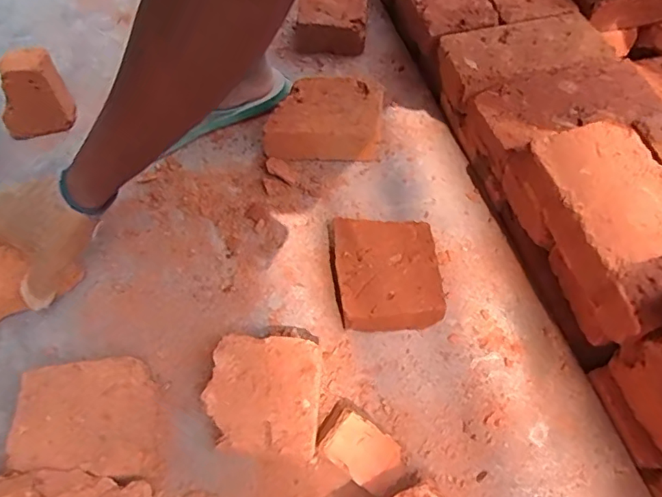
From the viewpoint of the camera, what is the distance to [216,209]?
62.4 cm

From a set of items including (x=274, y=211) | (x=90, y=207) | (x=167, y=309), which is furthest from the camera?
(x=274, y=211)

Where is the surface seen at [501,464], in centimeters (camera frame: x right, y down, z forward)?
(15.4, 19.5, 46.2)

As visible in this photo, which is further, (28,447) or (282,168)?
(282,168)

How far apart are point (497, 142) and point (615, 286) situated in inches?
8.41

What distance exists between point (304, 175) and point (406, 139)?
150mm

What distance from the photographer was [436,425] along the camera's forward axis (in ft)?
1.587

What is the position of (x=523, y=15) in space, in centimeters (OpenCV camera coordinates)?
(25.6, -30.8, 67.8)

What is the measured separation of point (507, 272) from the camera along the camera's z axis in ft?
1.855

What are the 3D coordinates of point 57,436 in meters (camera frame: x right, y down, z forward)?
(-0.233, 0.160, 0.436)

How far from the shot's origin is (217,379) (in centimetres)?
45.7

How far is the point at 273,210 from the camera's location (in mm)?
623

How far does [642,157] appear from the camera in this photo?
46.9 cm

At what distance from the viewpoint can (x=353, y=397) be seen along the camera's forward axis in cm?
49.9

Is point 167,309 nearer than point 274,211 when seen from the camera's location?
Yes

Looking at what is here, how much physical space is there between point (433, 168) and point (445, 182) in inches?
1.03

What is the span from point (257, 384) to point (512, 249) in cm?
32.1

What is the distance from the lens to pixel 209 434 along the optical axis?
484mm

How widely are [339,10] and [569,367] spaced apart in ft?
1.881

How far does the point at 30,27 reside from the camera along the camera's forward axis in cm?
85.4

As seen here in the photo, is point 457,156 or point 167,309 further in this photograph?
point 457,156

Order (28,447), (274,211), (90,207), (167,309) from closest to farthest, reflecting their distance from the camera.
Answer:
(28,447), (90,207), (167,309), (274,211)

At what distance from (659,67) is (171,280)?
75.3 cm
